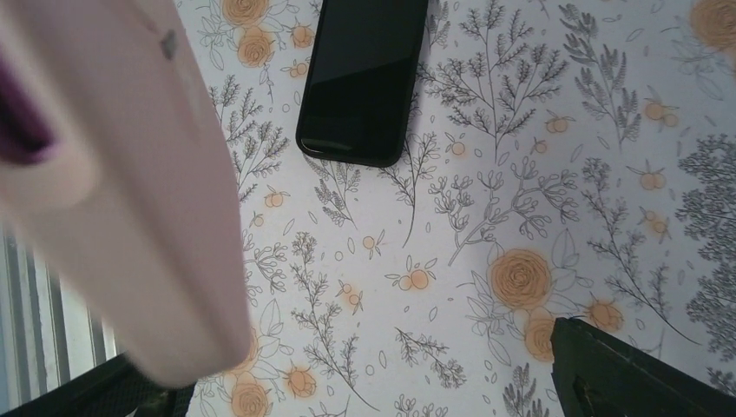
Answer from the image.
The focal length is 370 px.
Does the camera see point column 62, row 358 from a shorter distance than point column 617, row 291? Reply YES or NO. NO
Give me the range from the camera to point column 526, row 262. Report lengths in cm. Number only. 24.4
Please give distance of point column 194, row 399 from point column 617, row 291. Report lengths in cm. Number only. 29.4
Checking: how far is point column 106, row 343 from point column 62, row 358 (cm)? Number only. 3.5
